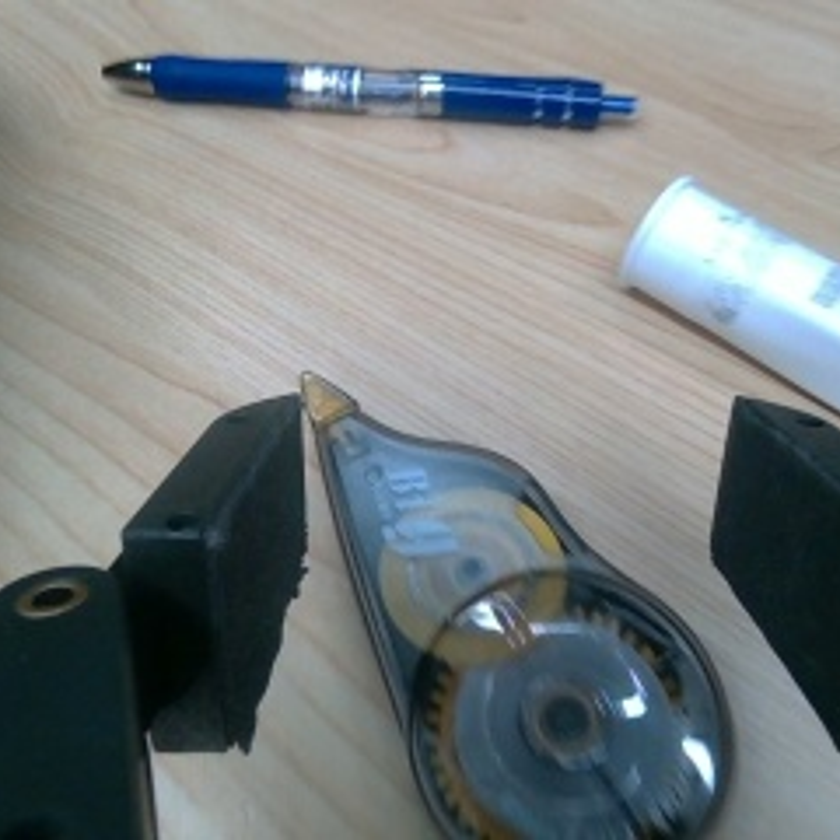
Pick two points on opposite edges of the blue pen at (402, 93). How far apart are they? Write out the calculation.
Real size ≈ 14.8 cm
Endpoints: (102, 75), (633, 107)
Size in the image = √((633 − 102)² + (107 − 75)²) = 532 px
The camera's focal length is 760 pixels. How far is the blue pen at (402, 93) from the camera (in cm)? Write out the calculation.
Depth = focal length × real size ÷ size in the image = 760 × 14.8 ÷ 532 = 21.1 cm
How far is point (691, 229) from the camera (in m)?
0.15
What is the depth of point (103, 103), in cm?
21.6
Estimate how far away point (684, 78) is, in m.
0.22
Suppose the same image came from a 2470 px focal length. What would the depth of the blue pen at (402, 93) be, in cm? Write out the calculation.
Depth = focal length × real size ÷ size in the image = 2470 × 14.8 ÷ 532 = 68.7 cm
